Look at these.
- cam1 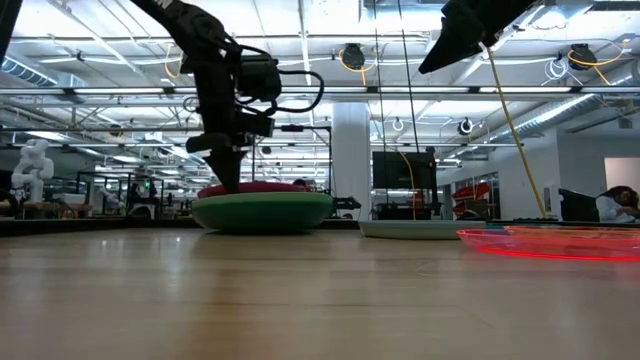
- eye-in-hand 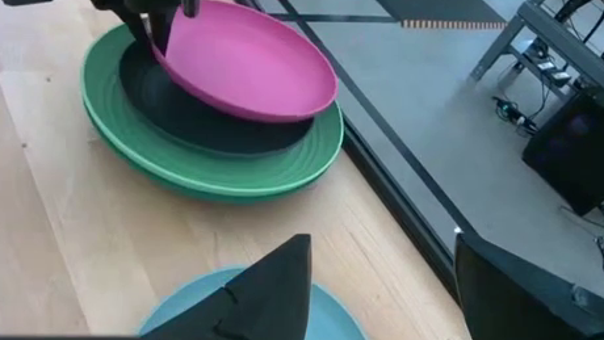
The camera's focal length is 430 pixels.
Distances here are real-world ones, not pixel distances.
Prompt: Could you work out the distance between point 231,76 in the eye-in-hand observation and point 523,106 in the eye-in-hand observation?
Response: about 2723 mm

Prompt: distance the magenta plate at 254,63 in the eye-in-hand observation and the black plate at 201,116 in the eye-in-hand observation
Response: about 115 mm

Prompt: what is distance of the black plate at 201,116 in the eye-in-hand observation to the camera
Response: about 405 mm

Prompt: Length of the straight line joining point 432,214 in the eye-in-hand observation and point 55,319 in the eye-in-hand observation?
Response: about 1619 mm

